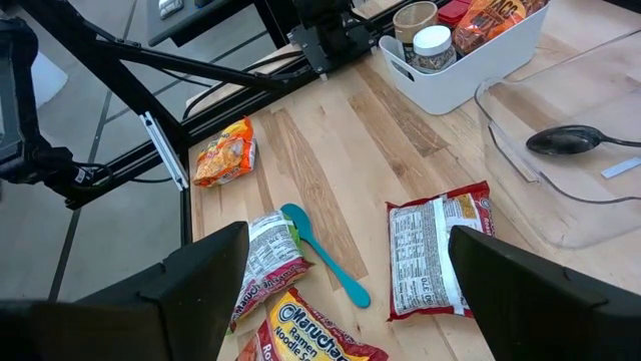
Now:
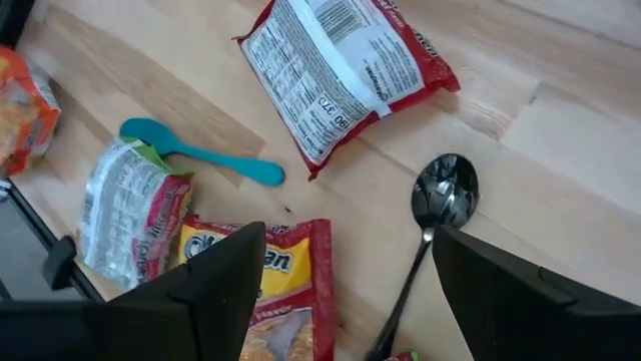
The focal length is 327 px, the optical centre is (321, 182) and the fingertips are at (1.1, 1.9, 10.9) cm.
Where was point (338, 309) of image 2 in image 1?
out of view
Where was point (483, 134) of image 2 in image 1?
out of view
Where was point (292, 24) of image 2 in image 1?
[430, 224]
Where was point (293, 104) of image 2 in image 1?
[404, 269]
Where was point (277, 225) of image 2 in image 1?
[348, 334]
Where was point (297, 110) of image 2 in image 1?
[405, 274]
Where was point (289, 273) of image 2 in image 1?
out of view
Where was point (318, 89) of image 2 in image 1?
[426, 272]
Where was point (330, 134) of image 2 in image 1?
[417, 302]
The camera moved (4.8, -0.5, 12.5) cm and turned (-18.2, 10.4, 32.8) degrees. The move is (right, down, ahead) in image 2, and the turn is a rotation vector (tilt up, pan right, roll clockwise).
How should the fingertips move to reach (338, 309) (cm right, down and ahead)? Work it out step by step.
Match in image 1: out of view, so can't triangulate
Estimated depth: about 23.8 cm
Right of the camera = (x - centre x) * depth / focal length = (338 - 321) * 23.8 / 327 = 1.2 cm
Down from the camera = (y - centre y) * depth / focal length = (309 - 182) * 23.8 / 327 = 9.2 cm
From the fingertips = (right, down, depth) - fingertips = (1.2, 9.2, 23.8) - (1.1, 1.9, 10.9) = (0.1, 7.3, 12.9) cm
Between the fingers? no
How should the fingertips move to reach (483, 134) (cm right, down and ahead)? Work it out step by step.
Match in image 1: out of view, so can't triangulate
Estimated depth: about 20.9 cm
Right of the camera = (x - centre x) * depth / focal length = (483 - 321) * 20.9 / 327 = 10.4 cm
Down from the camera = (y - centre y) * depth / focal length = (134 - 182) * 20.9 / 327 = -3.1 cm
From the fingertips = (right, down, depth) - fingertips = (10.4, -3.1, 20.9) - (1.1, 1.9, 10.9) = (9.3, -5.0, 10.0) cm
Between the fingers? no
